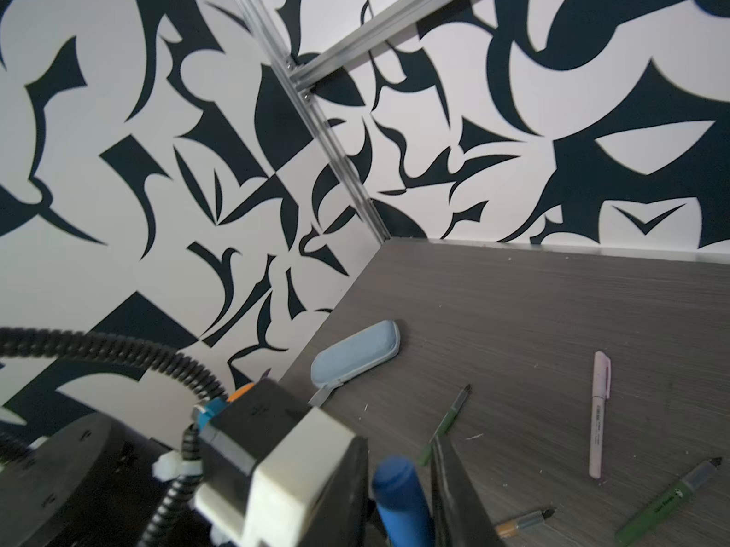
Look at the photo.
Operator: need to line the fingers up with the green pen seen at x=679, y=494, which way, left or right?
Robot: Right
Operator: Project the fingertip-to-pale pink pen seen at x=602, y=361 vector onto the approach axis: how long is it?
Robot: About 0.239 m
Operator: Where's the pale pink pen seen at x=602, y=361 relative to the claw, left or right?
Robot: Right
Operator: The green pen seen at x=679, y=494: still ahead of the fingertips after they advance 0.2 m in the direction they face? (yes/no)
Robot: No
